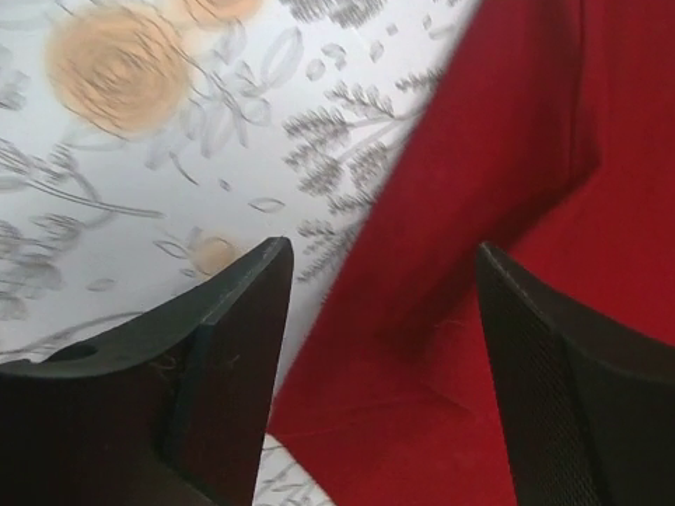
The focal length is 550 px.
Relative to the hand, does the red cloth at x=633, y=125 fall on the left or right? right
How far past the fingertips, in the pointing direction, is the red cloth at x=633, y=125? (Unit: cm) 7 cm
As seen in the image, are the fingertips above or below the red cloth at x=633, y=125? below
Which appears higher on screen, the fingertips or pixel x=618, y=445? the fingertips
